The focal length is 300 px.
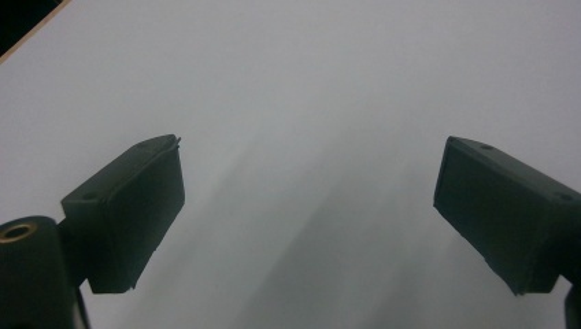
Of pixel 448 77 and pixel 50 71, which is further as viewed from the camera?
pixel 50 71

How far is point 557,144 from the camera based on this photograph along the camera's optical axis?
0.119 metres

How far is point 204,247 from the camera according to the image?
0.462 feet

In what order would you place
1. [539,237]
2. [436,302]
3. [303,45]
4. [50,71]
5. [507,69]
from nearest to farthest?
[539,237] → [436,302] → [507,69] → [303,45] → [50,71]

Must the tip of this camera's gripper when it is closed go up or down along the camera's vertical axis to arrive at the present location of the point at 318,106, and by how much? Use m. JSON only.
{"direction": "up", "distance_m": 0.027}

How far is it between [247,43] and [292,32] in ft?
0.103

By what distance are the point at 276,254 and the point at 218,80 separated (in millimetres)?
119

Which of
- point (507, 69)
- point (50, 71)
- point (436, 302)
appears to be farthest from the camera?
point (50, 71)

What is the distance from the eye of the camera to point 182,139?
176mm

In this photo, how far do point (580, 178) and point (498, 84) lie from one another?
5.1 centimetres

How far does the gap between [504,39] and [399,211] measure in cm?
10.5

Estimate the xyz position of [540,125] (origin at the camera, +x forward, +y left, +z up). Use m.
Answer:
(0.124, -0.105, 0.017)

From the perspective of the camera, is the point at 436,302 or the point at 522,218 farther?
the point at 436,302

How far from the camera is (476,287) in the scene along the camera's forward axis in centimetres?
10.5

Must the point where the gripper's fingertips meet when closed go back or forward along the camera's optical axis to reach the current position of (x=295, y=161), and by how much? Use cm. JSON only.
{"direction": "forward", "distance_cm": 4.1}

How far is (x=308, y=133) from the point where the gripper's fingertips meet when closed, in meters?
0.048

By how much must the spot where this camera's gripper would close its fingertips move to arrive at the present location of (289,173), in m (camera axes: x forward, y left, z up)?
(0.039, 0.005, -0.009)

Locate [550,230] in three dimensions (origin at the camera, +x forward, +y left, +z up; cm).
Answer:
(6.3, -5.5, -1.4)

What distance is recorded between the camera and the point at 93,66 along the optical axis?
0.790ft

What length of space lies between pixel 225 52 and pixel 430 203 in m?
0.159

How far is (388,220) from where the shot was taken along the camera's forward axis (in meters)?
0.124

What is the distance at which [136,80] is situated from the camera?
215 millimetres

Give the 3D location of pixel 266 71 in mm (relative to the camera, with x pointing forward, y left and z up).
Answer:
(183, 15, 57)

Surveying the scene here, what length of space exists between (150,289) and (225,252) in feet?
0.131

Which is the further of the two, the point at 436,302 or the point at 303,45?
the point at 303,45

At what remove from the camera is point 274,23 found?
20.1cm

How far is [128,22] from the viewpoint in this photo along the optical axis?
258 mm
